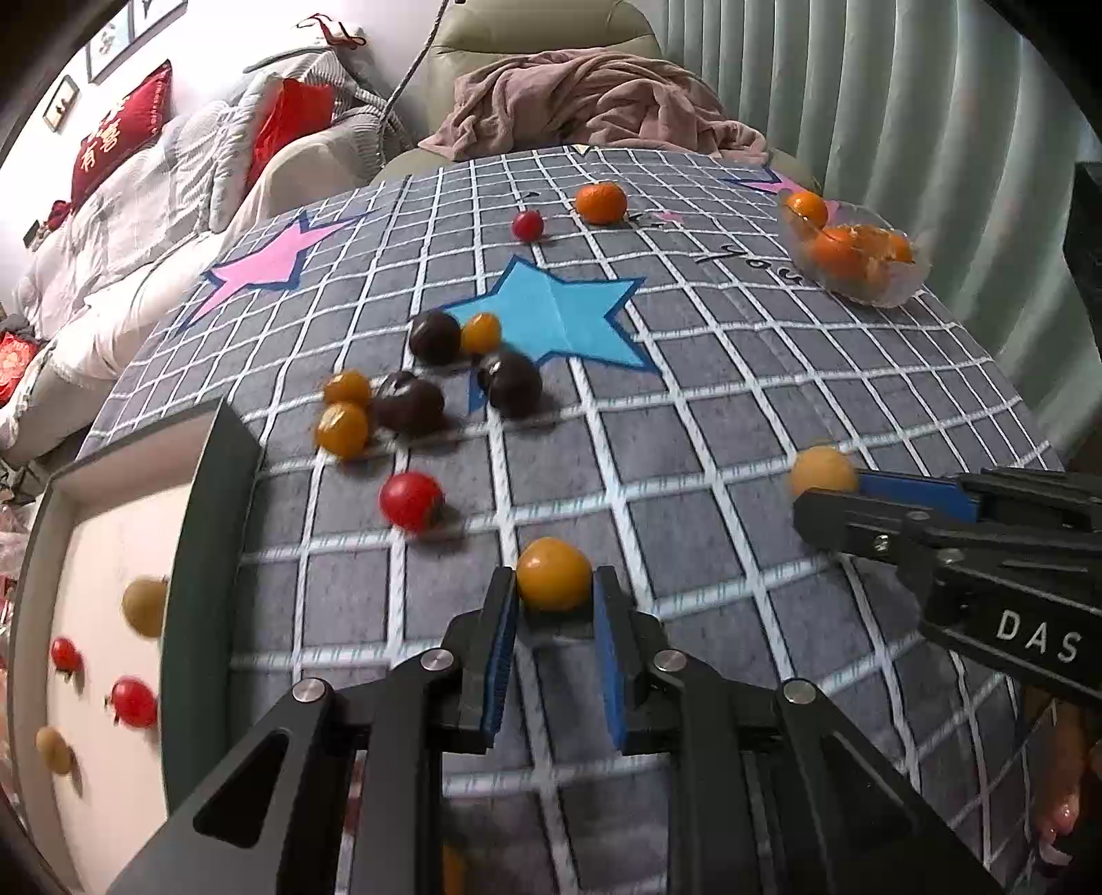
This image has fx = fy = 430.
First claim: the tangerine at (602, 202) is nearer the camera than the loose red fruit at (410, 502). Second claim: the loose red fruit at (410, 502) is nearer the camera than the tangerine at (602, 202). Which is true, the first claim or the second claim? Answer in JSON. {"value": "the second claim"}
If the arm drove the camera straight at either of the loose red fruit at (410, 502) or the tangerine at (602, 202) at the same speed, which would leave more time to stop before impact? Answer in JSON. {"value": "the tangerine"}
Where should a text box go to avoid covering the sorting box at (206, 496), left or right? Answer in JSON. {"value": "right"}
Viewed in portrait after a clockwise quarter-turn, does the sorting box at (206, 496) lie toward the top or bottom? Answer in JSON. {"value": "top"}
